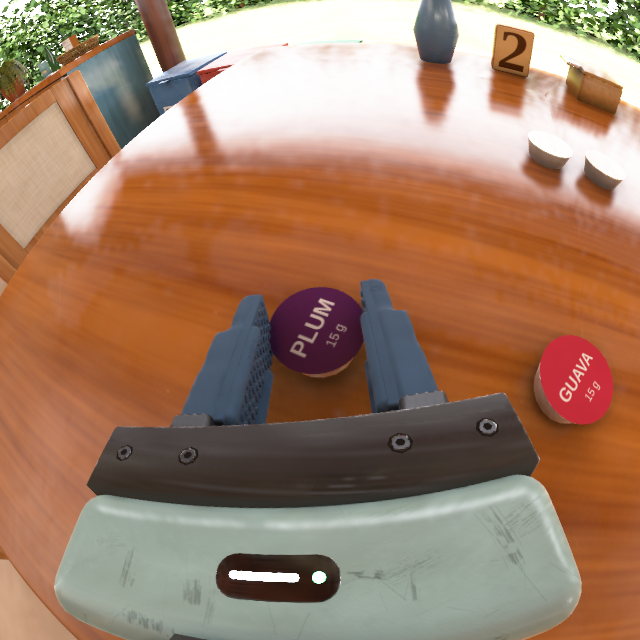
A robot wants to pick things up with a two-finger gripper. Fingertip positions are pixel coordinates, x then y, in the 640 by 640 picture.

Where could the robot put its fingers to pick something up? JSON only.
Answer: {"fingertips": [[532, 333], [596, 443]]}

